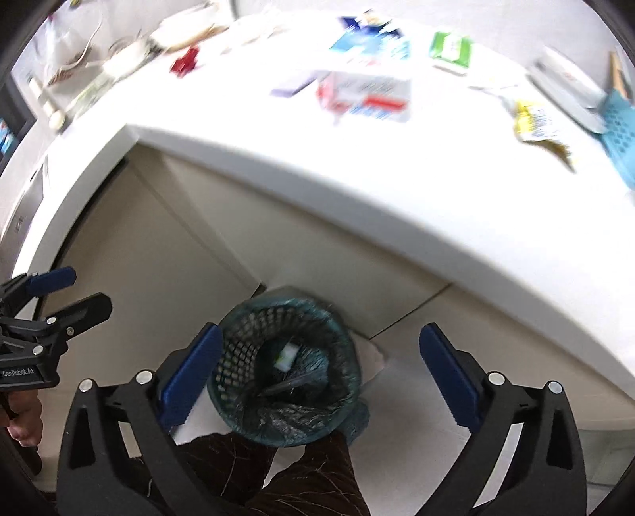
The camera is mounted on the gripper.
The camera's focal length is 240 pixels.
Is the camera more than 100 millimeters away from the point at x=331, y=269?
Yep

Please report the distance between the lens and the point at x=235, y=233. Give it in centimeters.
About 43.7 centimeters from the camera.

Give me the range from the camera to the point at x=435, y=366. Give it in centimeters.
The camera is 8.6 centimeters from the point at x=435, y=366.

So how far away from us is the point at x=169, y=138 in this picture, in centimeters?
Around 17.9 centimeters.

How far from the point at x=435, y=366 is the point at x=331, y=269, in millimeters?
Around 223 millimeters, point to point.

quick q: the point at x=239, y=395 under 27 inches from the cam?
Yep

